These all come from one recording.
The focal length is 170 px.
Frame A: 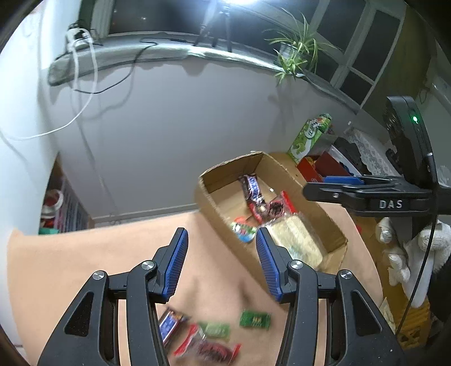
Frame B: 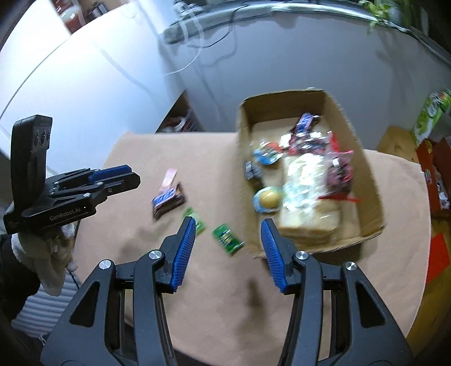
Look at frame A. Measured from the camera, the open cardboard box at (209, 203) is 23.8 centimeters away.
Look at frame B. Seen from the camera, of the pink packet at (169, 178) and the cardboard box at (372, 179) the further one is the pink packet.
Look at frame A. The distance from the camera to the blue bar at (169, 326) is 15.1 centimeters.
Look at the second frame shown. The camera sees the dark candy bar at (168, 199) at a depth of 28.4 centimeters.
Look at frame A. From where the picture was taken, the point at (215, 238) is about 26.6 centimeters away.
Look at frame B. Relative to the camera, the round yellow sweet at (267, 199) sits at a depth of 22.9 centimeters.
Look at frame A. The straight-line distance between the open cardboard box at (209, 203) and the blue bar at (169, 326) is 17.7 centimeters.
